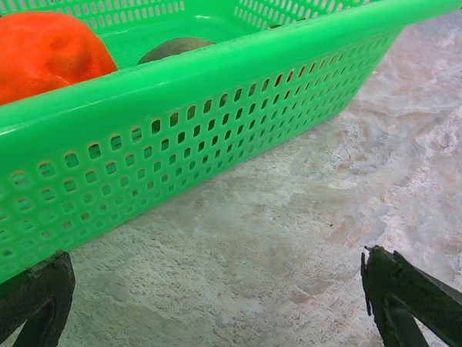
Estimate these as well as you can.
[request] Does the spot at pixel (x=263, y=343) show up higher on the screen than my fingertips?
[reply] No.
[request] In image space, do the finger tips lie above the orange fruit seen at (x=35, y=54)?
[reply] No.
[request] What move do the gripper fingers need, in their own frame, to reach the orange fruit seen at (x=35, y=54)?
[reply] 84 millimetres to the left, 54 millimetres up, 74 millimetres forward.
